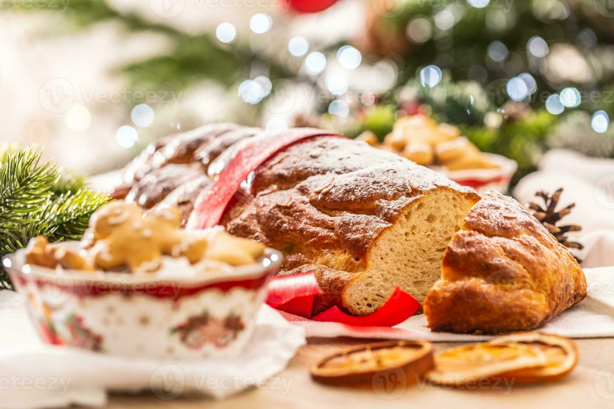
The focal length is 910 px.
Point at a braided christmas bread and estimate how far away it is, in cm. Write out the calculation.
Location: (359, 223)
Edges: (138, 157), (583, 293)
Span in pixels = √((583 − 138)² + (293 − 157)²) = 465 px
Physical span ≈ 28.3 cm
Depth = focal length × physical span / span in pixels = 910 × 28.3 / 465 = 55.4 cm
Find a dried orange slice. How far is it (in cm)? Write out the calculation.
Location: (373, 362)
Edges: (310, 372), (432, 353)
Span in pixels = √((432 − 310)² + (372 − 353)²) = 123 px
Physical span ≈ 6.0 cm
Depth = focal length × physical span / span in pixels = 910 × 6.0 / 123 = 44.4 cm
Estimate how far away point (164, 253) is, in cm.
43.8
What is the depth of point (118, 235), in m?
0.43
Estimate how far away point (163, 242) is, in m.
0.44
